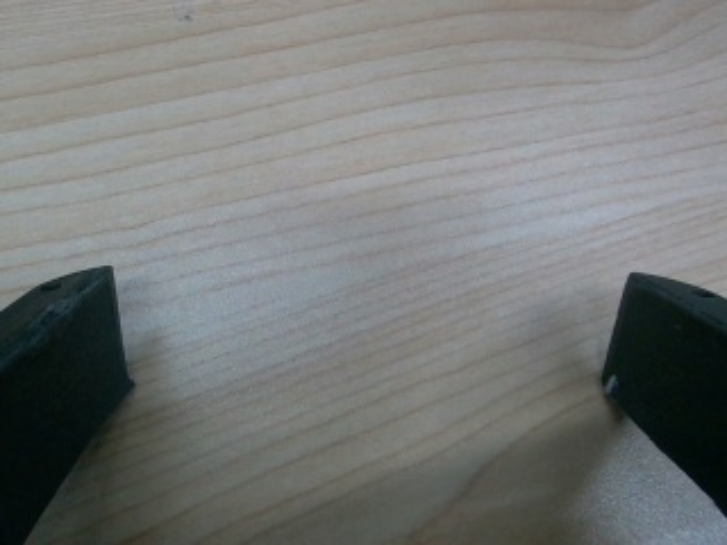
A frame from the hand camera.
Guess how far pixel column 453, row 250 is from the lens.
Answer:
Around 0.117 meters.
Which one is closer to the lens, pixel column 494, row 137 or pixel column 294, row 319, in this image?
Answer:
Pixel column 294, row 319.
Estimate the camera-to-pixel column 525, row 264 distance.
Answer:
Around 0.117 meters.
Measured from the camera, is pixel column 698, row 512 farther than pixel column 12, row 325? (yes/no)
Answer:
Yes.
